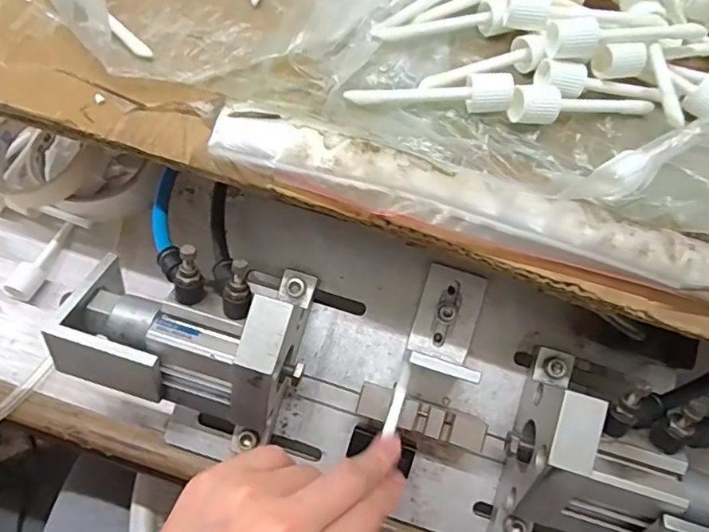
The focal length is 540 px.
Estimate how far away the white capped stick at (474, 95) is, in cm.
26.8
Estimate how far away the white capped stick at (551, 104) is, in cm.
27.7
